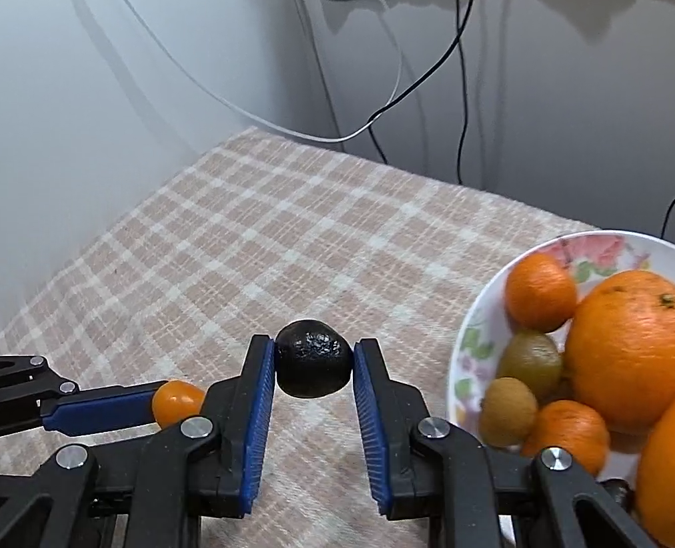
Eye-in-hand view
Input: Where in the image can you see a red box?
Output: No red box in view, so I can't say.
Input: How far does the surface at <304, 311> lie from the point of view of this shot in centimetres?
Output: 25.5 centimetres.
Input: Can you see a dark fruit?
Output: Yes.
